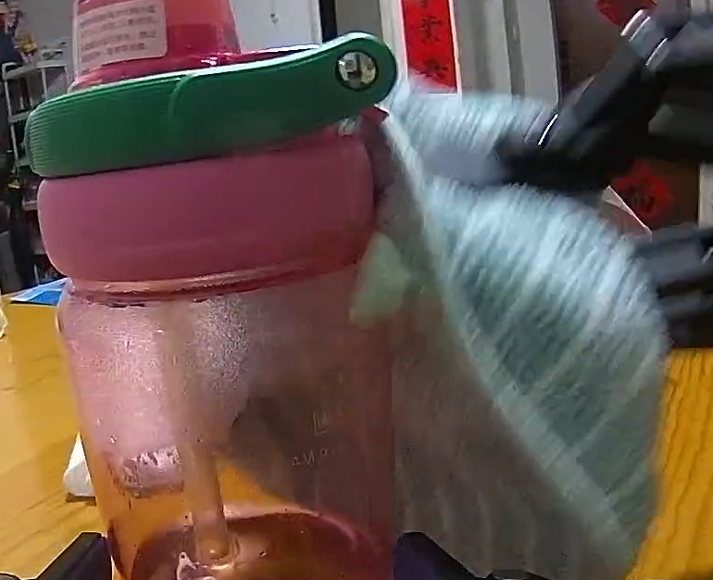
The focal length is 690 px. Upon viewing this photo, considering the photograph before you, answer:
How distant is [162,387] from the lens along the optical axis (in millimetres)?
114

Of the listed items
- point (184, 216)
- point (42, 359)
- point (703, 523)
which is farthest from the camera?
point (42, 359)

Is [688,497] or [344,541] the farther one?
[688,497]

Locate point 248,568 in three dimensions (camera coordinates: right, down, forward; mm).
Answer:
(-19, 51, 121)

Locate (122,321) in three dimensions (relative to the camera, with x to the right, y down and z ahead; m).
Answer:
(-0.039, 0.005, 0.112)

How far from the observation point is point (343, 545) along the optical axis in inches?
5.02

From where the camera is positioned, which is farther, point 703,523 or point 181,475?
point 703,523

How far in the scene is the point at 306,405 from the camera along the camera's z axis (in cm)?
12.0

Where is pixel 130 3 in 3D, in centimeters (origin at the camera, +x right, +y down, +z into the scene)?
(-3.7, -5.1, 10.9)

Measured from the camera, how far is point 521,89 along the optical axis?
4.567 m

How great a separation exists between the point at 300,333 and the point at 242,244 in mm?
19

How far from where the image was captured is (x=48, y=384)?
0.530m

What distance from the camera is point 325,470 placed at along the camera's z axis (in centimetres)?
12.4

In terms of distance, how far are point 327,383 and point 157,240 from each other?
0.127 ft

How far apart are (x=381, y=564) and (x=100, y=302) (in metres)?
0.077

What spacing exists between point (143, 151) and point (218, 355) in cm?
3.6

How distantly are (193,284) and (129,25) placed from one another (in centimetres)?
4.7

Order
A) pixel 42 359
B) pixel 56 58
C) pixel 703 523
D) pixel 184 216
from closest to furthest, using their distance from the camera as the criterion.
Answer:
pixel 184 216 < pixel 703 523 < pixel 42 359 < pixel 56 58

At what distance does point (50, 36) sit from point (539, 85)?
3.366 meters

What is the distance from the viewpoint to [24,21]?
432.4cm

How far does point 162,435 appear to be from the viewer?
0.380 feet

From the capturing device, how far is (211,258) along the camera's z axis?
0.356 ft
